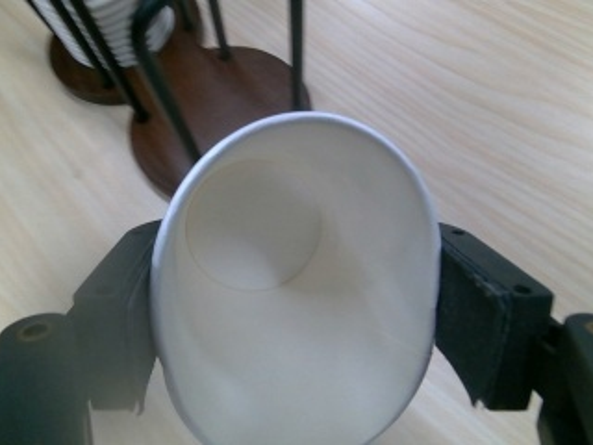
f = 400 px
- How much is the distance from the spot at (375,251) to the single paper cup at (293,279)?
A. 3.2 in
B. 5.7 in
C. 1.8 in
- C.
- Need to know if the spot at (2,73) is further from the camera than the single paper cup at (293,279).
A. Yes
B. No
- A.
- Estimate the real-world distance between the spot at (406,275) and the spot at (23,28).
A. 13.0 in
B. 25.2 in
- A.
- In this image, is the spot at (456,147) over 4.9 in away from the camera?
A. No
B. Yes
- B.
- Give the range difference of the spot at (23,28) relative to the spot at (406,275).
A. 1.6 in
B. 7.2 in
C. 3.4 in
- B.
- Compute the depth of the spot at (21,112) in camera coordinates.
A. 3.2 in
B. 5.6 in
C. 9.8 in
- C.
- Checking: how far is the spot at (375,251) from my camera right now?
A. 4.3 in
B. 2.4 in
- A.
